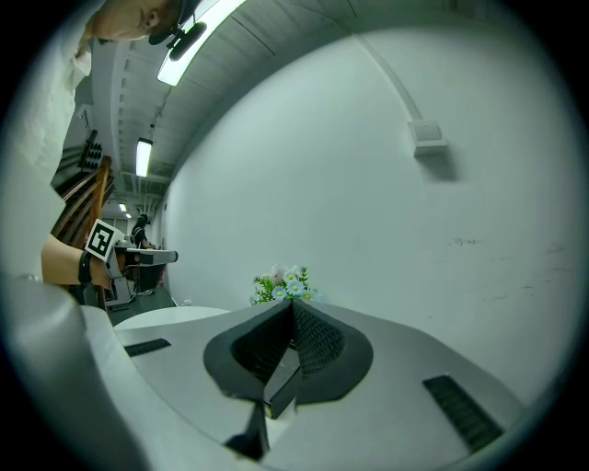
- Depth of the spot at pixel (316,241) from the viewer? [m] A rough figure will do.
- Approx. 0.41 m
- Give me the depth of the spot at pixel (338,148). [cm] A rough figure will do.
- Approx. 38 cm
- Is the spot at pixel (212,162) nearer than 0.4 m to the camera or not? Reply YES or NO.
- NO
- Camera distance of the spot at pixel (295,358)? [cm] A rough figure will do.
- Approx. 25 cm
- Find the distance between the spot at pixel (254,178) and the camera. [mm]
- Approx. 590 mm
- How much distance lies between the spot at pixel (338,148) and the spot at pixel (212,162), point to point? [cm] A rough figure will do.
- Approx. 95 cm
